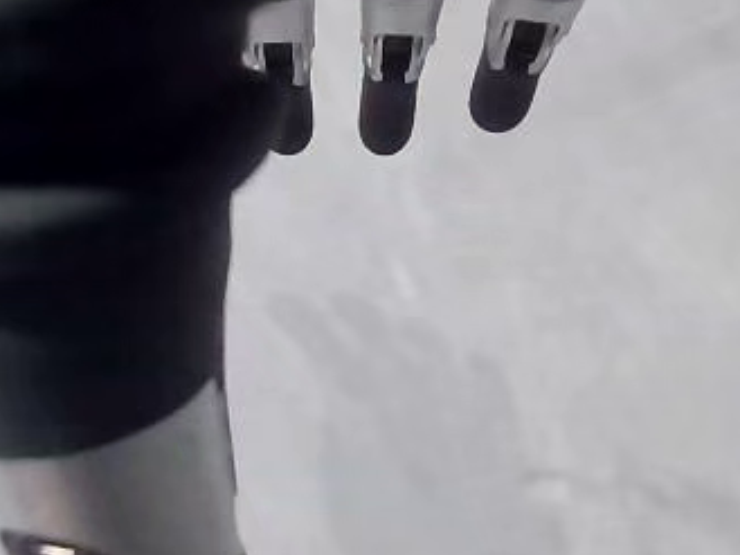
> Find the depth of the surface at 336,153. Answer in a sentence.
It's roughly 28.7 centimetres from the lens.
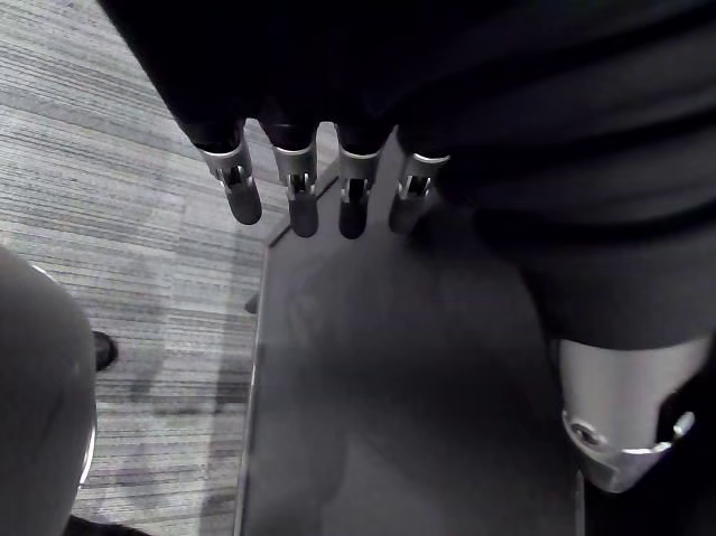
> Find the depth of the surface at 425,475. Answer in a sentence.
It's roughly 12.2 centimetres from the lens.
